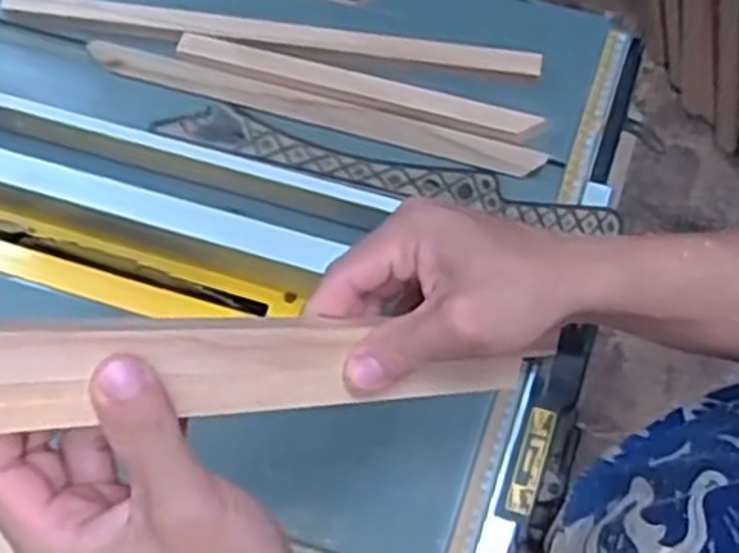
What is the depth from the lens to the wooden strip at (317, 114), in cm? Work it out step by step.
Opposite edges: (90, 41), (546, 159)
Actual span across the view ≈ 39.4 cm
Span in the image = √((546 − 90)² + (159 − 41)²) = 471 px
Focal length ≈ 890 px
Depth = focal length × actual span / span in the image = 890 × 39.4 / 471 = 74.5 cm
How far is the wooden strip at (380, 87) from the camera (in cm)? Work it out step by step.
Opposite edges: (176, 45), (536, 131)
Actual span across the view ≈ 30.8 cm
Span in the image = √((536 − 176)² + (131 − 45)²) = 370 px
Depth = focal length × actual span / span in the image = 890 × 30.8 / 370 = 74.1 cm
